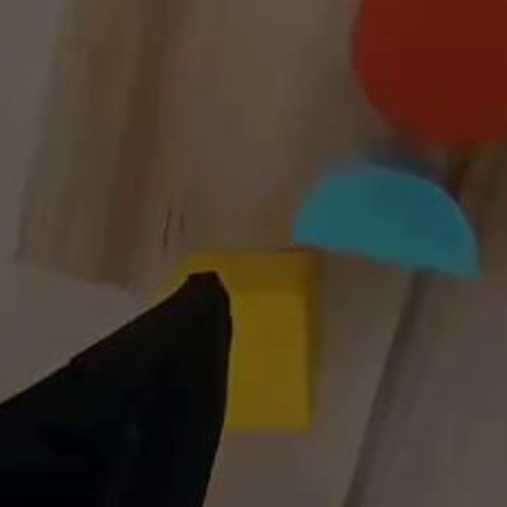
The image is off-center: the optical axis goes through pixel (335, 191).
<question>camera frame is x right, y down, z forward. where is the light blue half-round, in metres?</question>
<answer>(0.010, 0.005, 0.136)</answer>
